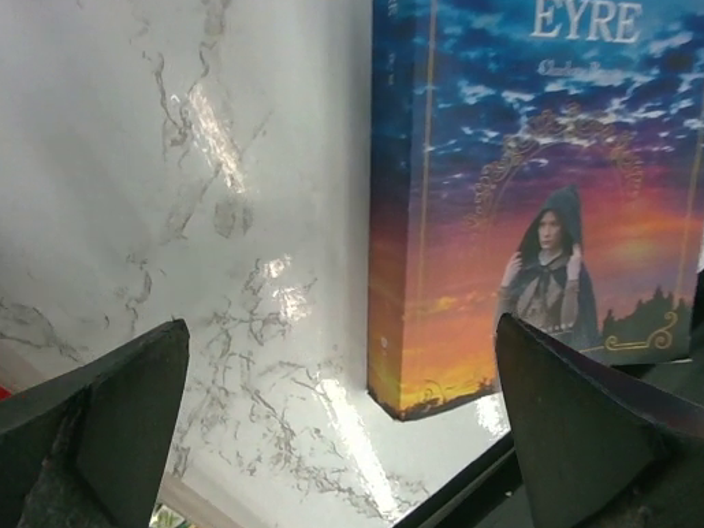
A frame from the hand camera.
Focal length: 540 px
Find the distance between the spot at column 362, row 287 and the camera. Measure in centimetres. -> 20.2 cm
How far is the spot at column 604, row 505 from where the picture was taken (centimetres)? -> 8.7 cm
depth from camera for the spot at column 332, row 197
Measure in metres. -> 0.185 m
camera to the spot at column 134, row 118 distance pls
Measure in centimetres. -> 14.7 cm
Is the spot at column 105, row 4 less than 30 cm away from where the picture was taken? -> yes
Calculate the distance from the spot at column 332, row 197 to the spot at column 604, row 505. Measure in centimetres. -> 12.6 cm
